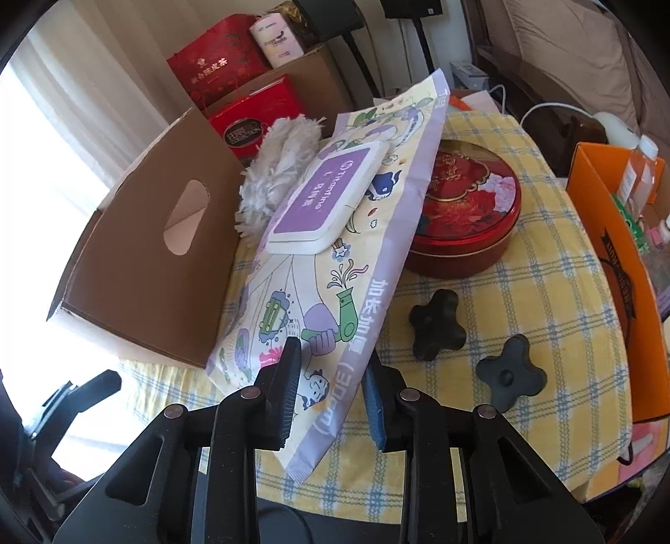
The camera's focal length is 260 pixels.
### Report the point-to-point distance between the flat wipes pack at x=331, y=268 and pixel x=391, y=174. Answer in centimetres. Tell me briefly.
Estimated: 7.1cm.

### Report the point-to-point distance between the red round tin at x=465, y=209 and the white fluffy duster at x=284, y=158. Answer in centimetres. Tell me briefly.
Estimated: 17.8cm.

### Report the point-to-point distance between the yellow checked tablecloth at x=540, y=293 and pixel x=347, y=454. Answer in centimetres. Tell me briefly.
Estimated: 16.5cm.

